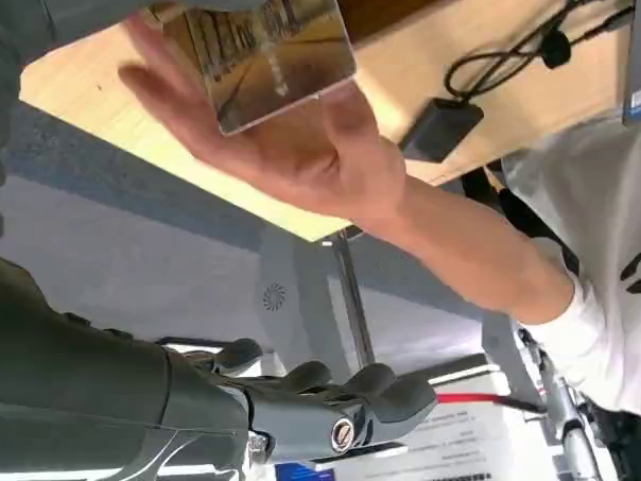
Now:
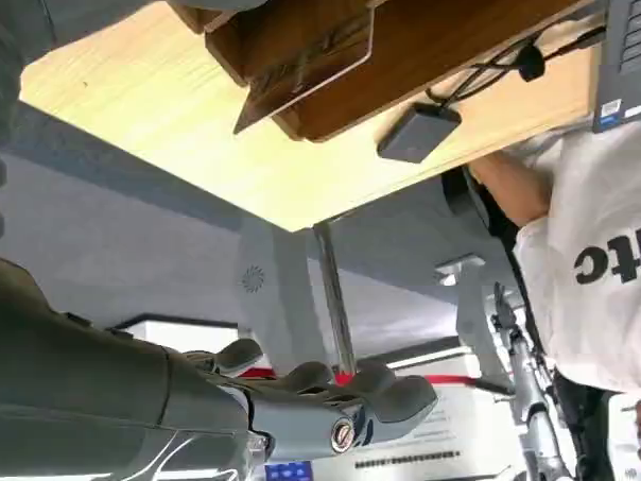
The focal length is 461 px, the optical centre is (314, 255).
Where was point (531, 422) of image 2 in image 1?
[566, 439]
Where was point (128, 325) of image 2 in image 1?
hidden
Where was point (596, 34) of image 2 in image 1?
[624, 15]
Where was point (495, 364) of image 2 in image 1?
[524, 381]
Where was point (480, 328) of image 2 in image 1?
[506, 344]
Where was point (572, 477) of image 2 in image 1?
out of view
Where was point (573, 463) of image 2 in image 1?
out of view
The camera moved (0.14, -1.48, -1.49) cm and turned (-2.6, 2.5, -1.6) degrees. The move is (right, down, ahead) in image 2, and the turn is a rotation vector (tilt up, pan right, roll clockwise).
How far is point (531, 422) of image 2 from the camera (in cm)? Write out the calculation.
Match in image 1: (566, 439)
Lens distortion: small
Corrected for the turn = (566, 439) rotated by (2.6, -2.5, 1.6) degrees = (532, 418)
Shift in y = 418 - 422 = -4 px, too small to triangulate
Estimated depth ≈ 172.8 cm
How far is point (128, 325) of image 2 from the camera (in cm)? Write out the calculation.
Match in image 1: hidden, so can't triangulate
Estimated depth ≈ 349.1 cm
